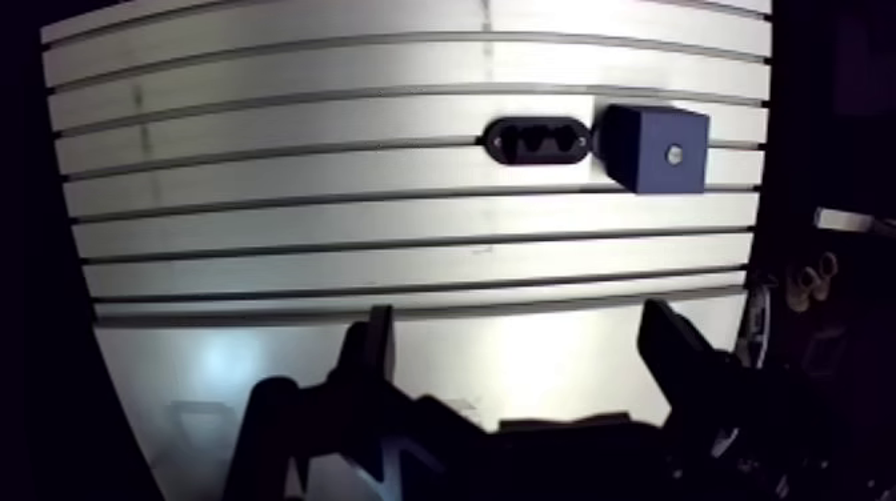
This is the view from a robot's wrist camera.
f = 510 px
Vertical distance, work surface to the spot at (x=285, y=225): 0 cm
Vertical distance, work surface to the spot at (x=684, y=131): 7 cm
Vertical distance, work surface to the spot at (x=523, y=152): 3 cm
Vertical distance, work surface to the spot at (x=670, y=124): 7 cm
